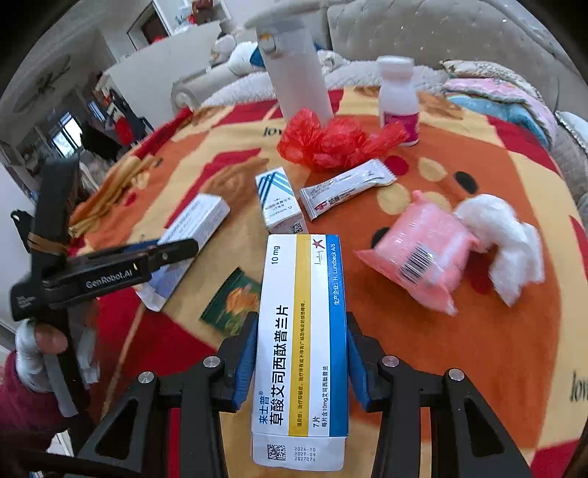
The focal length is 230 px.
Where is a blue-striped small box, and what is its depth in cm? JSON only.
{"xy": [279, 200], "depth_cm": 17.6}
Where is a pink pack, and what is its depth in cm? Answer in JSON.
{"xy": [422, 253], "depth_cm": 12.2}
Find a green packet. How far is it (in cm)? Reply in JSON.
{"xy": [231, 301], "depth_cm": 15.9}
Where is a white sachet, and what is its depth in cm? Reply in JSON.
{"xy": [345, 187], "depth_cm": 18.5}
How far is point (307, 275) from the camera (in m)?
0.116
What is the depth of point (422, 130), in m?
0.228
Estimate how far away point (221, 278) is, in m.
0.190
